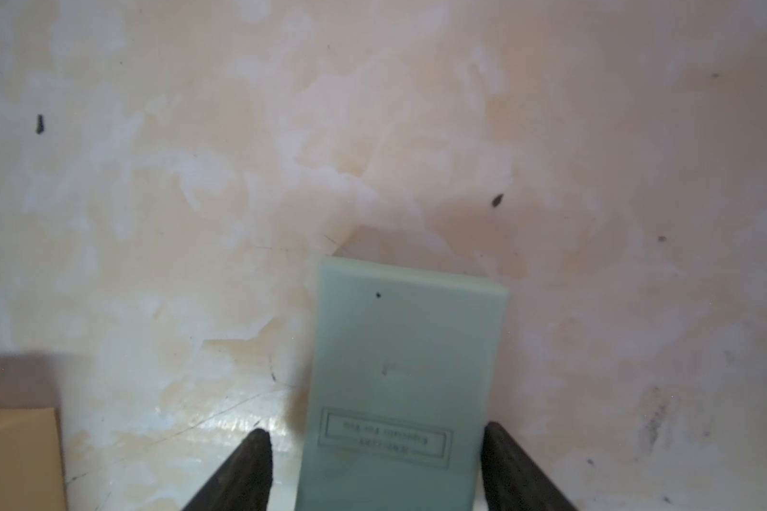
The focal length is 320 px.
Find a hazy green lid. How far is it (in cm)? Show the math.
Location: (400, 383)
Edges: (307, 405), (482, 431)
Size in the image = √((482 − 307)² + (431 − 405)²) = 177 px
Physical size ≈ 4.8 cm
Distance from the camera = focal length × physical size / size in the image = 320 × 4.8 / 177 = 8.7 cm
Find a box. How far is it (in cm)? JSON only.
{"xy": [3, 483], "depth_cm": 9.9}
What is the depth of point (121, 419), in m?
0.113
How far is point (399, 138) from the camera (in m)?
0.102
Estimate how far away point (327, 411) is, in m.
0.089
